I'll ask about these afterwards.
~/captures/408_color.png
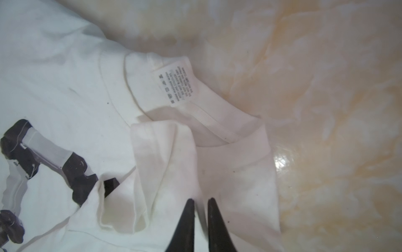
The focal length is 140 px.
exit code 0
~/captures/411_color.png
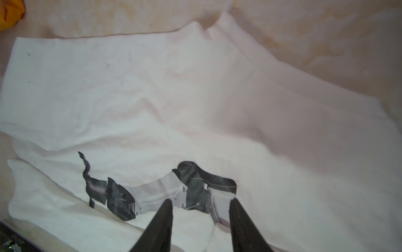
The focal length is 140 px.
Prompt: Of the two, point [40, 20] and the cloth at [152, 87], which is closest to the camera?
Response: the cloth at [152, 87]

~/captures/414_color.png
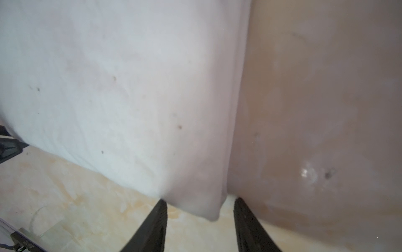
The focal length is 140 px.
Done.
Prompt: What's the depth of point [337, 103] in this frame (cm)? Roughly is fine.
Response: about 6 centimeters

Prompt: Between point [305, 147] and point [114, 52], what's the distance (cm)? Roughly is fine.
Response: about 10 centimeters

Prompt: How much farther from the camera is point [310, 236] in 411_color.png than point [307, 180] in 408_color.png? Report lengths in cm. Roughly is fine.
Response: 2 centimeters

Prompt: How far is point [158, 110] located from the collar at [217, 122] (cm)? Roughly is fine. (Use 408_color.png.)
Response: about 6 centimeters

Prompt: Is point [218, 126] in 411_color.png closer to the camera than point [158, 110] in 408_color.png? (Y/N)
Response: N

